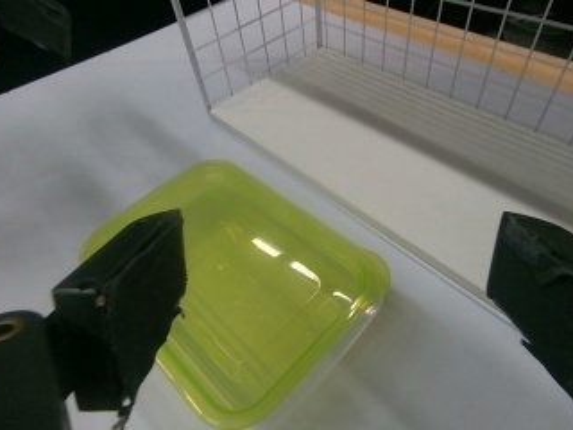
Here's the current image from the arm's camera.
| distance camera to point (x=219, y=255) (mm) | 275 |
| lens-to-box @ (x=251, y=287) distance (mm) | 255 |
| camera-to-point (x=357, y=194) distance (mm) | 280 |
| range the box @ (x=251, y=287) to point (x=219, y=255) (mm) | 37 |
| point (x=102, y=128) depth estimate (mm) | 392 |
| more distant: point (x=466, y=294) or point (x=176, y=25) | point (x=176, y=25) |
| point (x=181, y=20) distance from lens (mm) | 308 |
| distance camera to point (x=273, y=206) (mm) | 241 |
